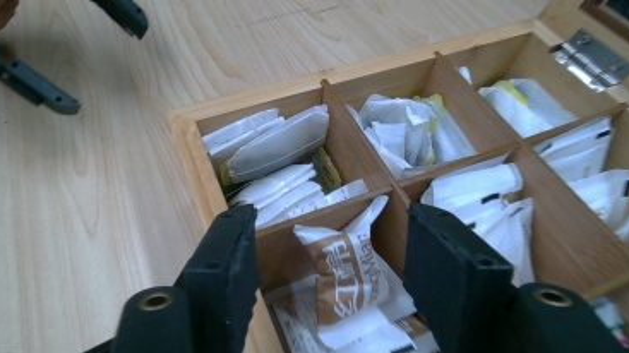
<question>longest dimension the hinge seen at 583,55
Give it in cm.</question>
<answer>3.7 cm</answer>
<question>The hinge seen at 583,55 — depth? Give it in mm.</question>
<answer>210 mm</answer>
